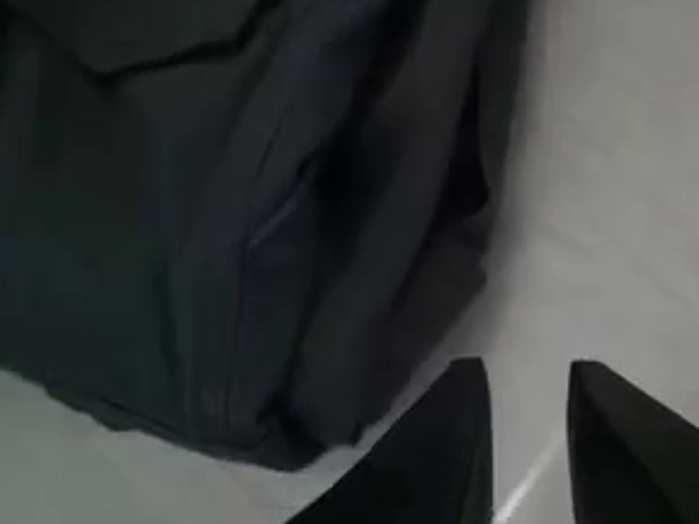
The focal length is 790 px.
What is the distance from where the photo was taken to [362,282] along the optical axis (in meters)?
0.219

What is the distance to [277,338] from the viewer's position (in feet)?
0.714

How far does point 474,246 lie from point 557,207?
0.031m

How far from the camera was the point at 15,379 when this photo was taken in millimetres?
333

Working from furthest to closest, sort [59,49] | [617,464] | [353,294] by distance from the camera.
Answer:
1. [59,49]
2. [353,294]
3. [617,464]

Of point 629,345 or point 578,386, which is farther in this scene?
point 629,345

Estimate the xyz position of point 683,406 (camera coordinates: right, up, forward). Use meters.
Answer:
(0.102, -0.044, 0.230)

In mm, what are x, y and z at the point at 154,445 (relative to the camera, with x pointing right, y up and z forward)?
(-70, -67, 300)

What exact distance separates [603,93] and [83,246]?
0.595 feet

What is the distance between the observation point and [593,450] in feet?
0.280

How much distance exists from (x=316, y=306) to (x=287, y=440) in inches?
2.10

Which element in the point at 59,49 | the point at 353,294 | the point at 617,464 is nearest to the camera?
the point at 617,464

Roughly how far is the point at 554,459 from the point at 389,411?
2.23 inches

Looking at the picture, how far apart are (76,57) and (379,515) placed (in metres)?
0.273

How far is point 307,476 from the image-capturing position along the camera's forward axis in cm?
27.3

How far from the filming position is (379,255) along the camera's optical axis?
8.62 inches

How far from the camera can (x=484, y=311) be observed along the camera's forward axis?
259mm

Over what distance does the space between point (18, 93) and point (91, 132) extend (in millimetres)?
36

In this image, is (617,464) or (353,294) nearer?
(617,464)

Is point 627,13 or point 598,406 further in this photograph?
point 627,13

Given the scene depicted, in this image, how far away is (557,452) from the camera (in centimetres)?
24.2

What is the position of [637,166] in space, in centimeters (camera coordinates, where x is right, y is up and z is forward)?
(9.5, 3.2, 24.9)

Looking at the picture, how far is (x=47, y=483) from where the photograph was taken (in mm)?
316
